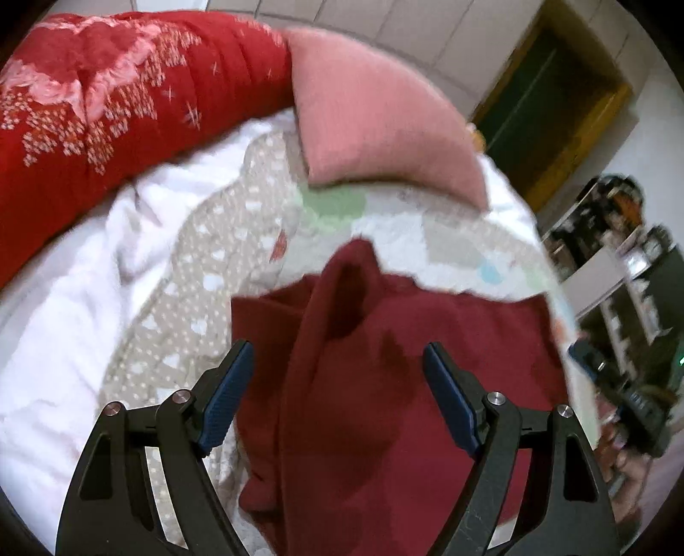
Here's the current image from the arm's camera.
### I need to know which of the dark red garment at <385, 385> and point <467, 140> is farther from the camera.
point <467, 140>

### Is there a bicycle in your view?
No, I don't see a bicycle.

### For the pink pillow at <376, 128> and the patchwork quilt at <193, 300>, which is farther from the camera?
pink pillow

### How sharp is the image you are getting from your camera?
The image is rather soft, with blurred detail in places.

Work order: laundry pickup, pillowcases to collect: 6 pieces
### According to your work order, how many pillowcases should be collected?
6 pieces

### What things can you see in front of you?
I can see a dark red cloth, a patterned bed cover, white bedding, a pink pillow, a red patterned pillow and gripper fingers.

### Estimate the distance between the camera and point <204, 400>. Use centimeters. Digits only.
7.1

